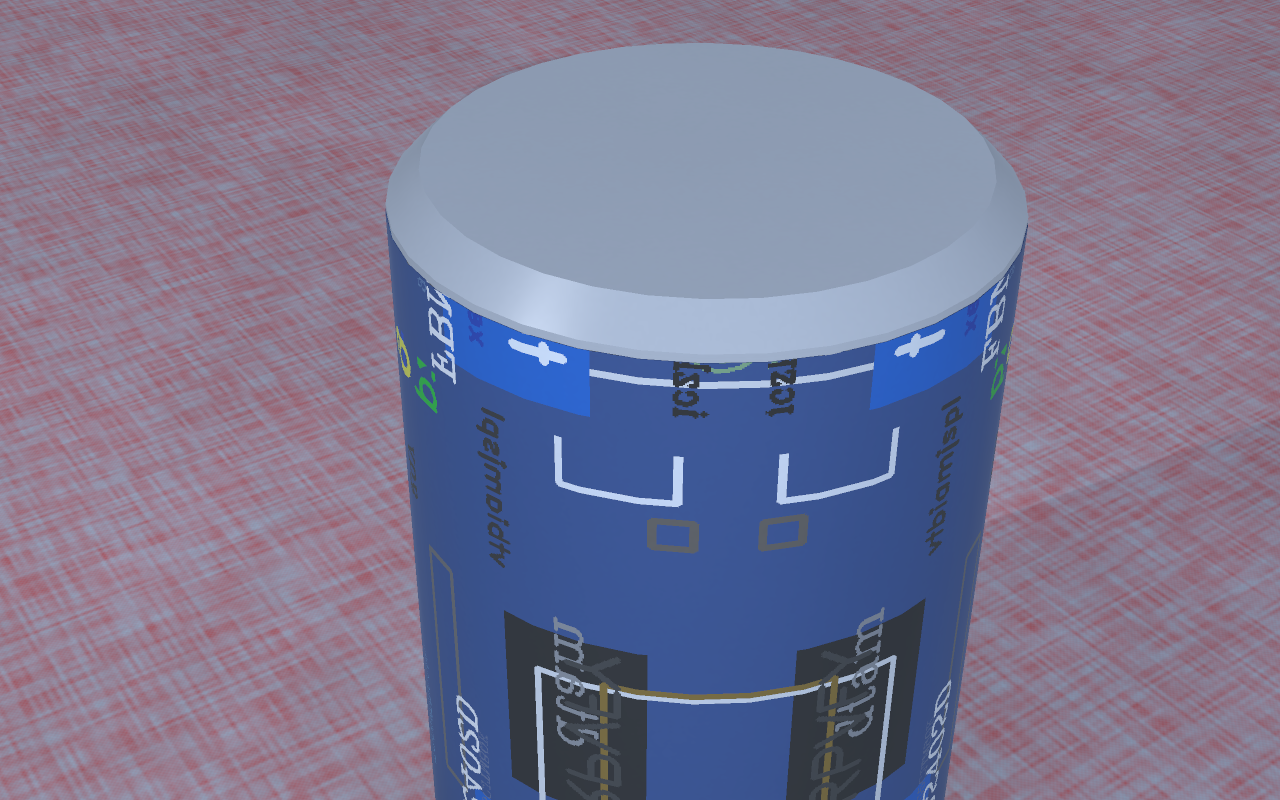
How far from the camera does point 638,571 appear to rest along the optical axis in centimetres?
18.9

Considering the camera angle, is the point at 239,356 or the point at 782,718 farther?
the point at 239,356

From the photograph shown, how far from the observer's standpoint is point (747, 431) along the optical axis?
0.584 ft

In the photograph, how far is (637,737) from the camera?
20.3 centimetres

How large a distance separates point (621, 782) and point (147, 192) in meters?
0.272

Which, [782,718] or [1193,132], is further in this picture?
[1193,132]

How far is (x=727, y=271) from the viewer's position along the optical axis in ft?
0.585

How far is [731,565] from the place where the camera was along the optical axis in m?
0.188

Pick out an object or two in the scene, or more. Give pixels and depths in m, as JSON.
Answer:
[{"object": "can", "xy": [699, 423], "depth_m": 0.177}]

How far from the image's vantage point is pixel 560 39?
515mm

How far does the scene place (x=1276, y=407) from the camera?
0.355 meters

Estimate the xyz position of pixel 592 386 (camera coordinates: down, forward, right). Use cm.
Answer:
(-0.1, 17.7, -0.5)

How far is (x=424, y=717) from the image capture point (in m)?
0.280

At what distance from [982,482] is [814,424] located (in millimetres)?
37

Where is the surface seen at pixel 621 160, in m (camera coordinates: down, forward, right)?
(-0.027, 0.199, -0.002)

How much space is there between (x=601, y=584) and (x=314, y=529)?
140 mm

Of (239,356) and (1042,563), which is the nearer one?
(1042,563)

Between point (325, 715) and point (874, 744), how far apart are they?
0.105 m
